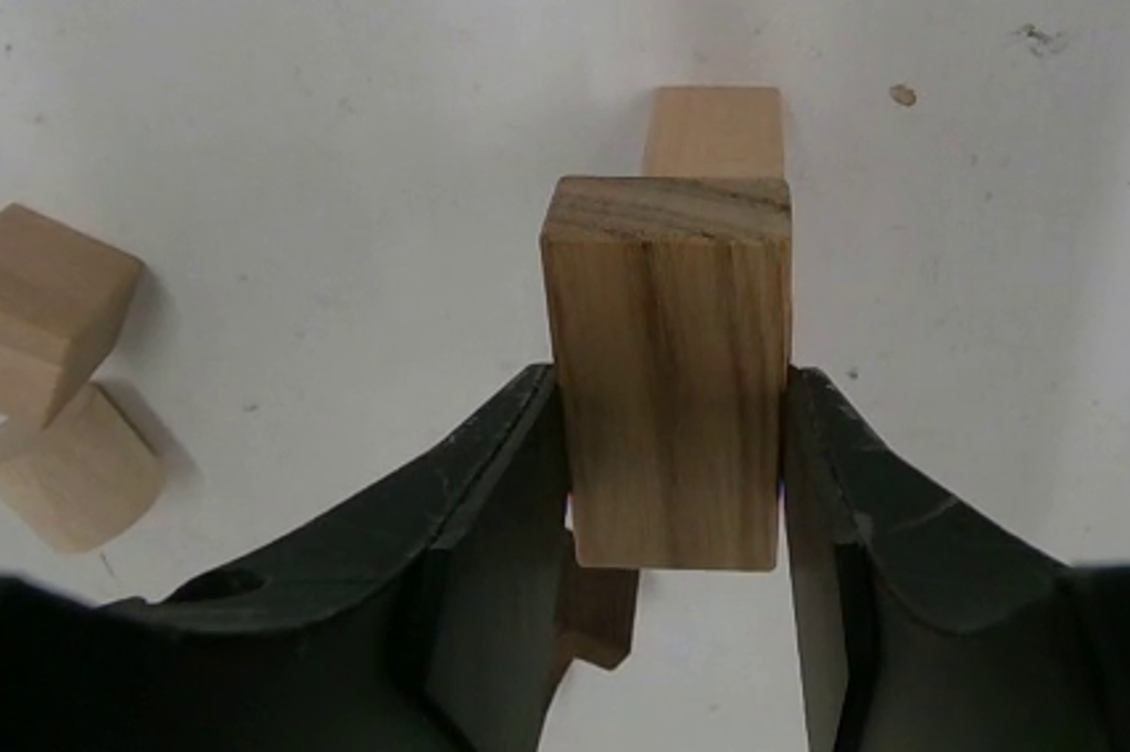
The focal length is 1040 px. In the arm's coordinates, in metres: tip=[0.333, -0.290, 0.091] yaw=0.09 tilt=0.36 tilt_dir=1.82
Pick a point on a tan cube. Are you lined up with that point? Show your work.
Tan cube: pixel (22, 312)
Going straight down, the gripper lands at: (672, 388)
Offset right in the image ≈ -0.138 m
Offset up in the image ≈ -0.022 m (measured parallel to the ground, though from here the point appears above the landing spot)
Image right, in the arm's axes = (cos(yaw), sin(yaw)) = (cos(0.09), sin(0.09)) = (0.996, 0.090)
Image up, in the arm's axes = (-sin(yaw), cos(yaw)) = (-0.090, 0.996)
Move = offset right × image right + offset up × image up = -0.138 × (0.996, 0.090) + (-0.022) × (-0.090, 0.996) = (-0.135, -0.034) m
New position = tip + move = (0.333, -0.290) + (-0.135, -0.034) = (0.198, -0.324) m
Distance to move = √((-0.135)² + (-0.034)²) = 0.139 m
Lined up (within 0.02 m)? 0.139 ≥ 0.02, so no
